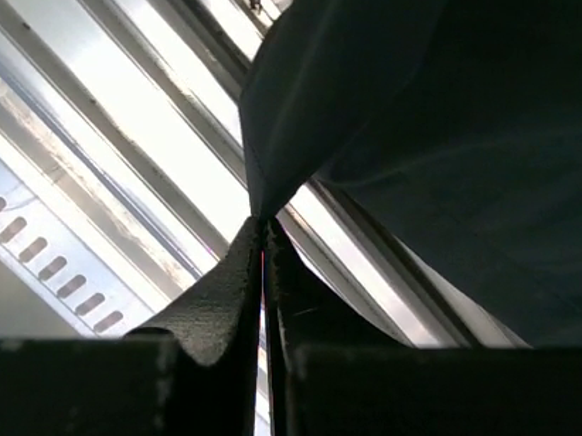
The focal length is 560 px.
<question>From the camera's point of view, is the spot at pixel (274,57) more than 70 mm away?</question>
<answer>Yes</answer>
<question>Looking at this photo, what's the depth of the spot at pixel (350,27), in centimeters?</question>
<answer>About 15.8 cm</answer>
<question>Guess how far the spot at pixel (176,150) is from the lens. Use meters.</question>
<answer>About 0.213 m</answer>
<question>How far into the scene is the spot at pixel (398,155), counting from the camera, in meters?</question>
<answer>About 0.200 m</answer>
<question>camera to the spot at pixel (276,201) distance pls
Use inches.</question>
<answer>About 6.7 in</answer>
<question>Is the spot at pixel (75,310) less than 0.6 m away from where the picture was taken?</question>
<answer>Yes</answer>
